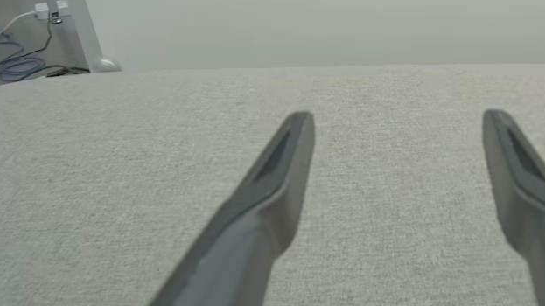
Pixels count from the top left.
Along the viewing direction, how far away is the spot at pixel (62, 21)? (in cm)
=> 158.1 centimetres.
Judging from the image, how far is the spot at pixel (346, 189) from the spot at pixel (387, 163)? (in cm)
=> Just about 3.9 centimetres.
Give the depth of the spot at pixel (346, 189) relative to the camera. (in cm)
=> Looks like 28.3 centimetres.
Measured from the camera, is the spot at pixel (463, 279) farther than the spot at pixel (387, 163)?
=> No
Report the depth value at the spot at pixel (289, 167). (in cm)
=> Depth: 8.9 centimetres.
